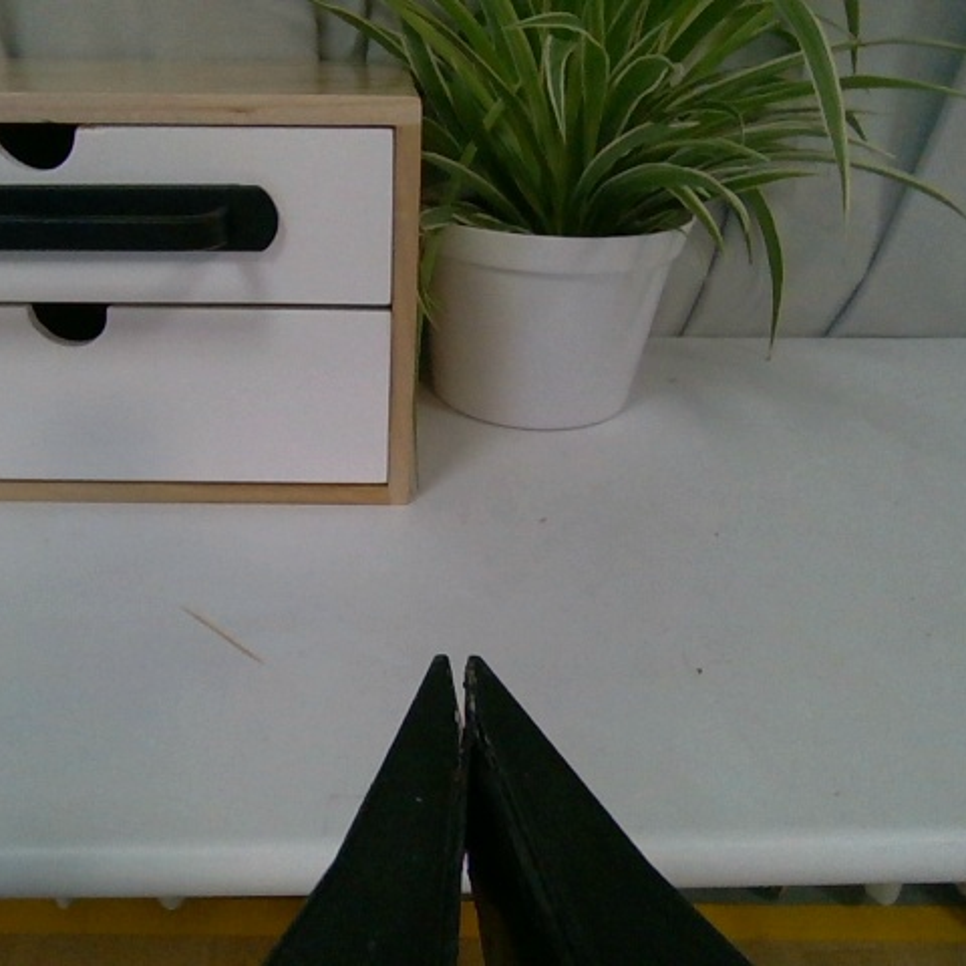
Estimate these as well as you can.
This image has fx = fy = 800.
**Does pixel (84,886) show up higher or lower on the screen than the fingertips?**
Lower

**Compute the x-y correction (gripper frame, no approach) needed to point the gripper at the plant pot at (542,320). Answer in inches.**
Right by 3.7 in and down by 3.2 in

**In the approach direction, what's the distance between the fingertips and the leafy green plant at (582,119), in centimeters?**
41.5 cm

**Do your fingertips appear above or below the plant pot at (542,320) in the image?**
Below

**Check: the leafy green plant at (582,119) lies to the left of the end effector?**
No

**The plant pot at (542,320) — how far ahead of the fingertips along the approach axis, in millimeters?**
394 mm

